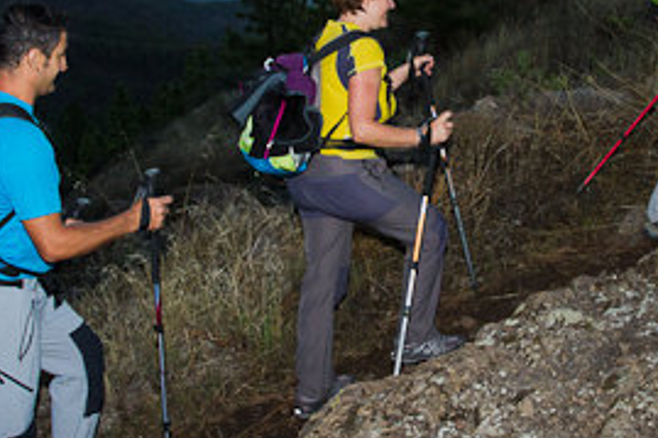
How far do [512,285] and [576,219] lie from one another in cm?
81

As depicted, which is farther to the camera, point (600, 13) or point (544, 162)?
point (600, 13)

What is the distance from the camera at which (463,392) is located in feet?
11.7

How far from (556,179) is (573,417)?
3276 millimetres

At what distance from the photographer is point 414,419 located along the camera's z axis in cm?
350

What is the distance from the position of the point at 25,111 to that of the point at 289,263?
266cm

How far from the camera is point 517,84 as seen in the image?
25.0ft

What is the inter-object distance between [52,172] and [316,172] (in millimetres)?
1072

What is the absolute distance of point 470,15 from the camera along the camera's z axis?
22083mm

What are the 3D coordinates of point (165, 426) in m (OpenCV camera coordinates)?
(-0.62, 0.80, 4.04)

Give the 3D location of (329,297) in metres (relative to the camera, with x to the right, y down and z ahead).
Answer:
(0.01, 0.32, 4.23)

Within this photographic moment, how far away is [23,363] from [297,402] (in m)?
1.28

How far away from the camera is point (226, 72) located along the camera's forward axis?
45.8 metres

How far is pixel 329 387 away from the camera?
14.3 feet

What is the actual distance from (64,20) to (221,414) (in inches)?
80.5

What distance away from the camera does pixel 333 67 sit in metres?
3.81

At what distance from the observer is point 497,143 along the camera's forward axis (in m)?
6.61

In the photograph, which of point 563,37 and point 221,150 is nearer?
point 563,37

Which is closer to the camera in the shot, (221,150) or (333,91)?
(333,91)

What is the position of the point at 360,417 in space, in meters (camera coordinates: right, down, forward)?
(0.12, 0.69, 3.59)

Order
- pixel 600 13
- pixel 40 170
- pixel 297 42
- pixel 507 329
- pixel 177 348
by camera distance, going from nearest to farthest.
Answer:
pixel 40 170
pixel 507 329
pixel 177 348
pixel 600 13
pixel 297 42

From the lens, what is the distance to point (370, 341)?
5.15 m

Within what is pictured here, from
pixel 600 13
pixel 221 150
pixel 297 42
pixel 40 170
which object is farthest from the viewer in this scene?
pixel 297 42
